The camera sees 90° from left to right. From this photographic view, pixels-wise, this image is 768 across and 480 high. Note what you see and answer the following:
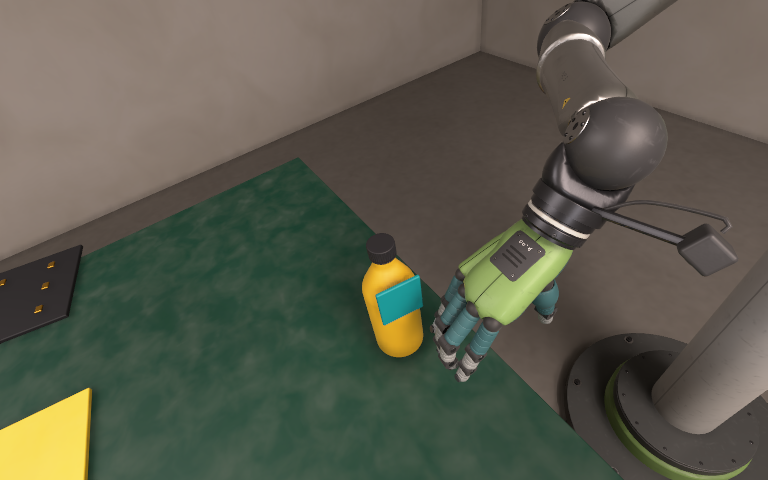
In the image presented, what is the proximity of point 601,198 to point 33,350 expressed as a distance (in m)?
0.855

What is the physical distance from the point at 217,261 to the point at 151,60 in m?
1.822

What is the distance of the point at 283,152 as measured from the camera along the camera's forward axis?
8.155ft

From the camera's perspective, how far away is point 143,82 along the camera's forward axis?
2025mm

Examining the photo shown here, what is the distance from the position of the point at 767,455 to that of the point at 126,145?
9.468 feet

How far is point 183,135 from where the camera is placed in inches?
89.53

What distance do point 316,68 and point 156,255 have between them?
2.073 metres

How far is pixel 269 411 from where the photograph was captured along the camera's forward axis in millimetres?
513

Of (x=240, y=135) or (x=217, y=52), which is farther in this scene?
(x=240, y=135)

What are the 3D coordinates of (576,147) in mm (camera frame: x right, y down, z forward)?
(152, -73, 305)

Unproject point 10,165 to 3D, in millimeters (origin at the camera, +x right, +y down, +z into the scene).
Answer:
(-1846, -368, 1909)

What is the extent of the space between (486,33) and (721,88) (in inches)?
64.90

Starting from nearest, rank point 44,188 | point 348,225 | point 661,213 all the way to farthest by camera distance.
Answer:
point 348,225
point 661,213
point 44,188

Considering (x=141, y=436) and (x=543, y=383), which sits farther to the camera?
(x=543, y=383)

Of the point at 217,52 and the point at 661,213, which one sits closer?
the point at 661,213

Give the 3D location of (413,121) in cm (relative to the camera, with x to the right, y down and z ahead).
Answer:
(19.3, -77.6, 253.0)

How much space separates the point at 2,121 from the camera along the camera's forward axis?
5.925 feet

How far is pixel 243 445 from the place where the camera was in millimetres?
488

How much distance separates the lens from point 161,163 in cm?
229.1

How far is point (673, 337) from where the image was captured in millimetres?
1298

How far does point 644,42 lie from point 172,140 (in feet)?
8.952

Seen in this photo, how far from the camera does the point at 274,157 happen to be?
2458mm

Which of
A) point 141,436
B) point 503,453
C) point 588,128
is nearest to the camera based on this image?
point 588,128
